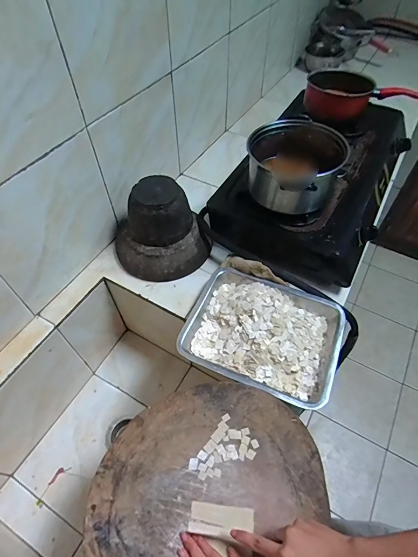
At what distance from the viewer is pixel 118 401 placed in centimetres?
89.3

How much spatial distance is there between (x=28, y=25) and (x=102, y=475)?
0.680m

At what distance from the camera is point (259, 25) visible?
1.038 m

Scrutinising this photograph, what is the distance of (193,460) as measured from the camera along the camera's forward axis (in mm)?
516

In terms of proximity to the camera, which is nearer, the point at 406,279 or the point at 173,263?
the point at 173,263

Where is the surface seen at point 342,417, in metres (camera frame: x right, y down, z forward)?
(0.532, 0.556, 1.299)

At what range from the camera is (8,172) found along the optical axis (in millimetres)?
541

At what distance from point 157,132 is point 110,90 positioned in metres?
0.187

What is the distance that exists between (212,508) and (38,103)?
27.10 inches

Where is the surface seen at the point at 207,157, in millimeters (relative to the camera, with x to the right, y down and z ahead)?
(-5, -402, 1084)

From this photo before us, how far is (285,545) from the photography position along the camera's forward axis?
0.384m

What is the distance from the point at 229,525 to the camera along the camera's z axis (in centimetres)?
46.5

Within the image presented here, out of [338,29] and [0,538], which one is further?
[338,29]

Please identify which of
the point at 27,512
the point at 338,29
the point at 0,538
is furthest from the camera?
the point at 338,29

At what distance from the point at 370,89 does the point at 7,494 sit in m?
1.347

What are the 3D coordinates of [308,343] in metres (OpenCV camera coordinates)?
(0.203, 0.132, 0.663)

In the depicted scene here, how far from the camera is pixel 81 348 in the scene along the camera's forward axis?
0.842 meters

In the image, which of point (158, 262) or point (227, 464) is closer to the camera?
point (227, 464)

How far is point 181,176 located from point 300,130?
39.1cm

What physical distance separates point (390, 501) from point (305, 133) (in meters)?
1.253

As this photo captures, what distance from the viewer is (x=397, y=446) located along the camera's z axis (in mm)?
1241

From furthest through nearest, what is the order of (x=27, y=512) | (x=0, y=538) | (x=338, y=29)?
(x=338, y=29)
(x=27, y=512)
(x=0, y=538)

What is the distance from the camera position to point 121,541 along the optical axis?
0.458 m
